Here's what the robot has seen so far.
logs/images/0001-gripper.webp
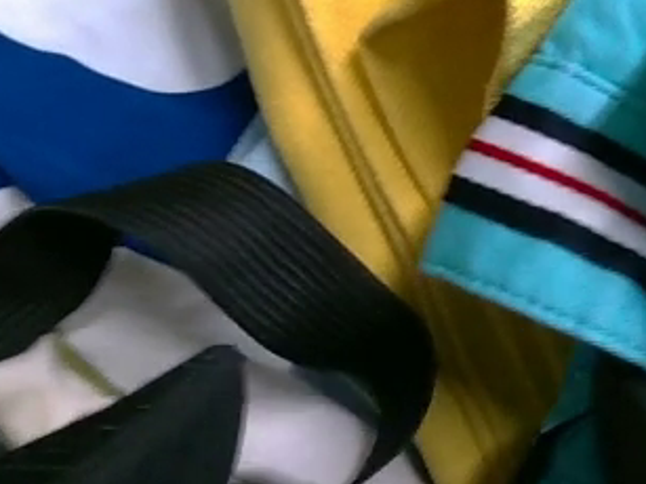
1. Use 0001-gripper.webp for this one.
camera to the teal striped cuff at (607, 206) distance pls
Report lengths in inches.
about 4.4 inches
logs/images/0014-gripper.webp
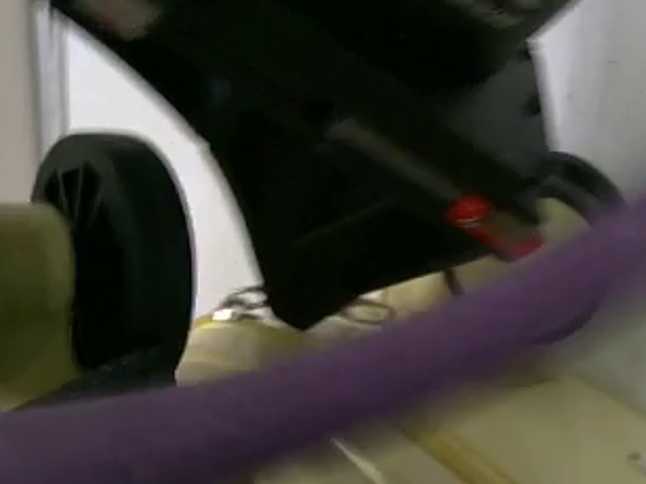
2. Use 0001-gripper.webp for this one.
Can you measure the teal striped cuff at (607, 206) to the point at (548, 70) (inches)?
about 0.9 inches
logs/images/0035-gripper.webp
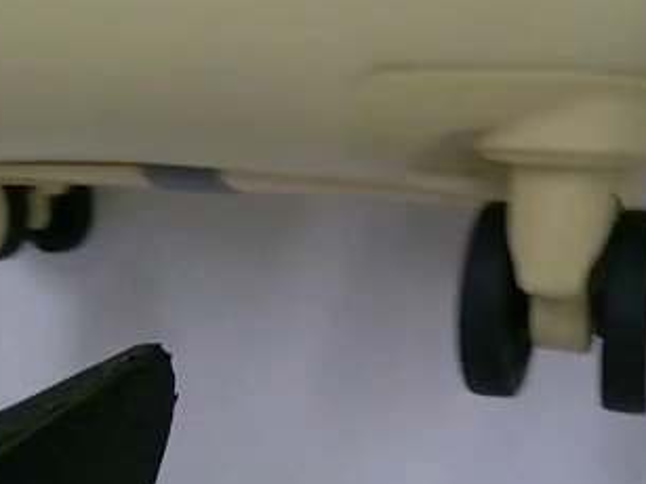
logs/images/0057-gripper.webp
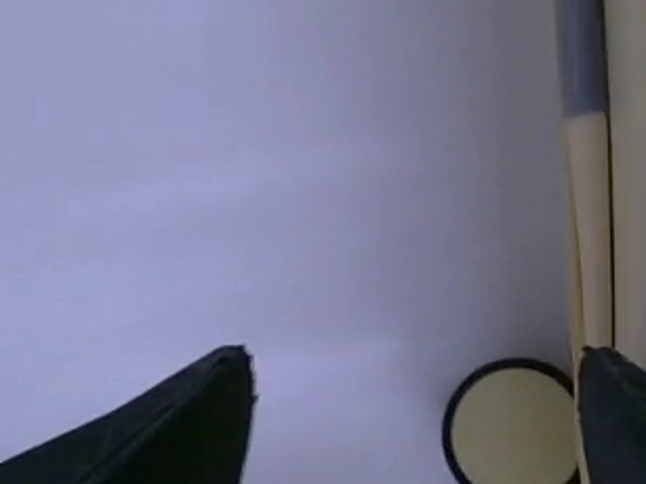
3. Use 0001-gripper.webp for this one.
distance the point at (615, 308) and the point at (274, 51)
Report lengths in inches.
about 3.3 inches
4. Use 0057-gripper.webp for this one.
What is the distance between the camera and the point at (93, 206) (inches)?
about 14.6 inches
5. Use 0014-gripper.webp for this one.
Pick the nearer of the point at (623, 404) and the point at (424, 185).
the point at (424, 185)
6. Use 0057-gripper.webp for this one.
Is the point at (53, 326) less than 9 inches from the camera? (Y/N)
N
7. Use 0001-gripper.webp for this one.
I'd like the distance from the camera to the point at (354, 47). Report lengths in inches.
about 6.0 inches
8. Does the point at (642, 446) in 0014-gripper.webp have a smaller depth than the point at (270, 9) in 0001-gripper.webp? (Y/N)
N
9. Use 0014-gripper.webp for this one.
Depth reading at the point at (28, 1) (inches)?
about 19.1 inches
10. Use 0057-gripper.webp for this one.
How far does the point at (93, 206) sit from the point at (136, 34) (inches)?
about 3.0 inches
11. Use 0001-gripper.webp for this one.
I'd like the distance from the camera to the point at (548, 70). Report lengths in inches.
about 4.7 inches
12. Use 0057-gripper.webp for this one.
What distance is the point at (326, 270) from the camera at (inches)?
about 13.6 inches
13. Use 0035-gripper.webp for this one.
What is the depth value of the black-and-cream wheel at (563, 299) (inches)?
about 7.9 inches
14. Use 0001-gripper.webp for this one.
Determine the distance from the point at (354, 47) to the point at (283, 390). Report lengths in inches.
about 2.8 inches
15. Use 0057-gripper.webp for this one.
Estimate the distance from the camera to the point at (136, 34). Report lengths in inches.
about 14.2 inches
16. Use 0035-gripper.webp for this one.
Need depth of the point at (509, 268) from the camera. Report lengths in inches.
about 8.1 inches
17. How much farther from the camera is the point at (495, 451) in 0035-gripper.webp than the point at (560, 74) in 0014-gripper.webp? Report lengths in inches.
4.7 inches
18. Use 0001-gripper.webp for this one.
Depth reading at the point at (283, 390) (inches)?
about 6.8 inches
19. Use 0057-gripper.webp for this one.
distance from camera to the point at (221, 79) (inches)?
about 13.8 inches
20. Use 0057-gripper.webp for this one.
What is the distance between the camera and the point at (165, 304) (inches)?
about 14.4 inches
